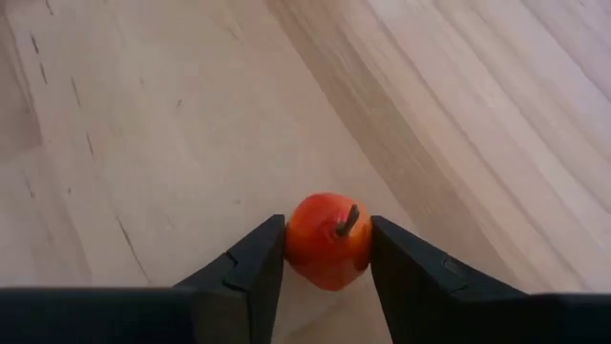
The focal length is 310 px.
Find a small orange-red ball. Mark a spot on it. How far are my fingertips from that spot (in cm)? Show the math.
Where the fingertips would meet: pixel (333, 226), depth ~ 10.9 cm
Small orange-red ball: pixel (327, 242), depth ~ 9.0 cm
Ahead = object depth - fingertip depth = 9.0 - 10.9 = -1.9 cm
Right of the fingertips ~ -0.3 cm
Down from the fingertips ~ 0.1 cm
Distance = sqrt(ahead**2 + right**2 + down**2) = sqrt((-1.9)**2 + (-0.3)**2 + 0.1**2) = 1.9 cm
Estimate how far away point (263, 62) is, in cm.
14.2
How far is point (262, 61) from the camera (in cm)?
14.2
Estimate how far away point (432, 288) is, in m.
0.06
